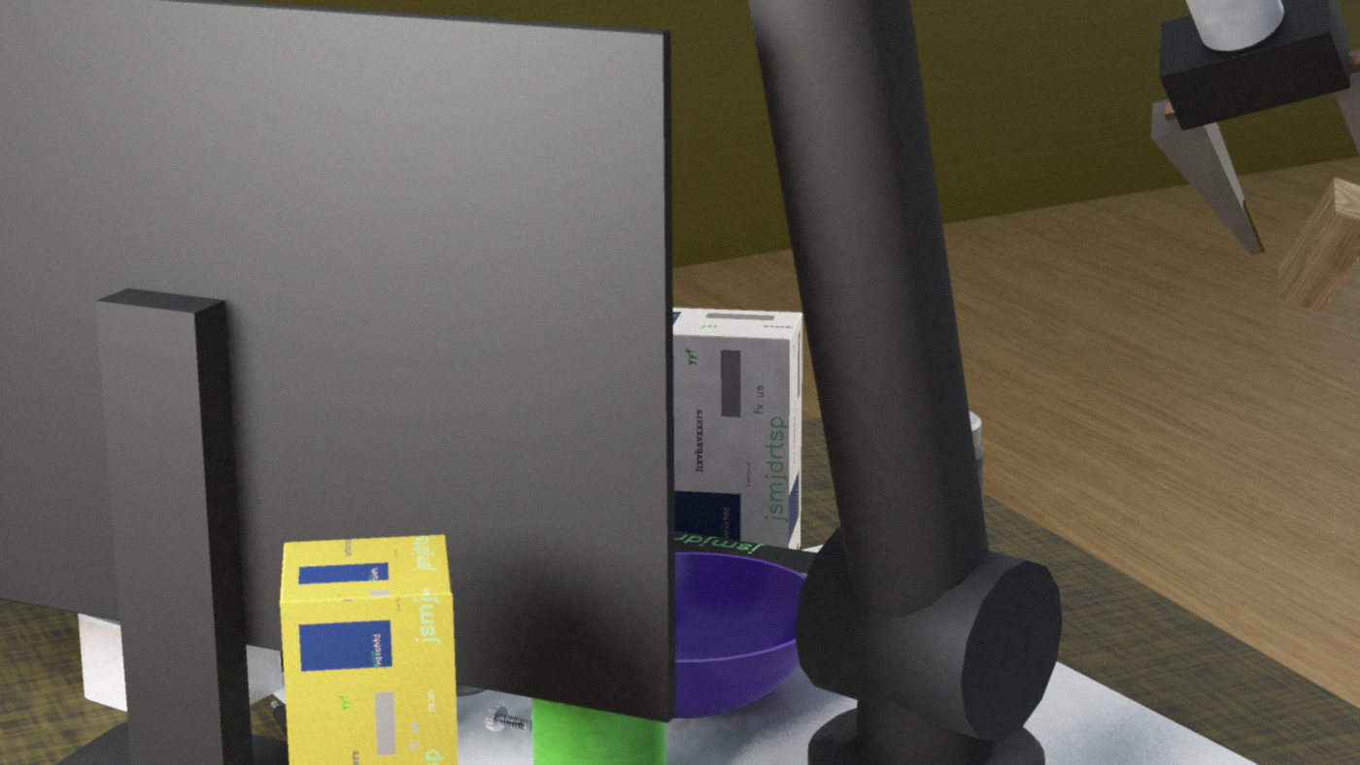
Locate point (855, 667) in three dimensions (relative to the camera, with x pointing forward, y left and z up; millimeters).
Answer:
(1258, -86, -140)

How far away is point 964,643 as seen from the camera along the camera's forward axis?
47.75 inches

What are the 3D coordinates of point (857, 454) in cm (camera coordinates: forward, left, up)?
(119.7, -8.3, -3.4)

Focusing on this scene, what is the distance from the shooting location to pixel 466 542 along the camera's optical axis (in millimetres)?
1175

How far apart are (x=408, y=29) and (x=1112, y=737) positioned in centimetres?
56.3

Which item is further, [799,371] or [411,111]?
[799,371]

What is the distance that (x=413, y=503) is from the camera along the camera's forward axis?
1181mm

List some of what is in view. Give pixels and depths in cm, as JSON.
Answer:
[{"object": "bolt", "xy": [502, 719], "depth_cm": 139.3}]

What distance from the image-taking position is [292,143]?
115.5cm

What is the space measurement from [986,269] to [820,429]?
3.75 metres

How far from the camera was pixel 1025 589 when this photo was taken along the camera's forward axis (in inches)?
49.08

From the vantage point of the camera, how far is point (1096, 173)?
621.8 cm

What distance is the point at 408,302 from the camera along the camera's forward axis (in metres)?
1.15

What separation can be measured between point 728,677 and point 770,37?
40.4 cm

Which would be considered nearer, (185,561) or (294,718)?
(294,718)

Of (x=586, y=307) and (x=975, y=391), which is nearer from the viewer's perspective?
(x=586, y=307)

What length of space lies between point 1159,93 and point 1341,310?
3.805 feet

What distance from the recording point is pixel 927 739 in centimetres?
125.9
